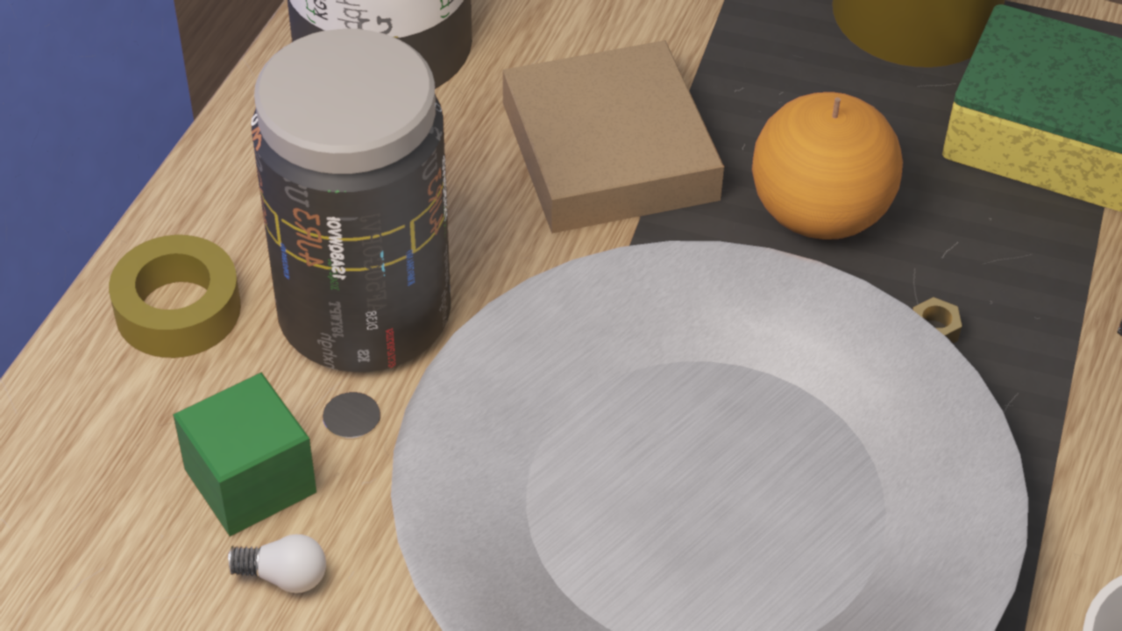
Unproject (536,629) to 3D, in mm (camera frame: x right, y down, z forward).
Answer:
(-9, 119, 788)

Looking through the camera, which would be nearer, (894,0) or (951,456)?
(951,456)

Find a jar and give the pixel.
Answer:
(353,198)

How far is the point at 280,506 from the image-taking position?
831mm

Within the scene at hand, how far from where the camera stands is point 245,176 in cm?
95.6

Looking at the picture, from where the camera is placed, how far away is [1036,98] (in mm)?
937

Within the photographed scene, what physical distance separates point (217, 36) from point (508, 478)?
1.61 meters

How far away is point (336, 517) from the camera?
0.83 meters

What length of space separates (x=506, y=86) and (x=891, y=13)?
18.8 cm

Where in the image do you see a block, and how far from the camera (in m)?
(245,453), 0.805 m

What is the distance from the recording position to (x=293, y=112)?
0.79 m

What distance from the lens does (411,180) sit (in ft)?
2.63

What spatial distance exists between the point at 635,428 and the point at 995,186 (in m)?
0.22

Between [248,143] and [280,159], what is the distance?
17.9cm

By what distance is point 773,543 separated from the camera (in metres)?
0.82

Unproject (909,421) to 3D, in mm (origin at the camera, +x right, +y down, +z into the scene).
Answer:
(144, 44, 855)

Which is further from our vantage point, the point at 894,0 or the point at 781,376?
the point at 894,0

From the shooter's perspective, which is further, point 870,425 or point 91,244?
point 91,244

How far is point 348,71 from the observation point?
80.5cm
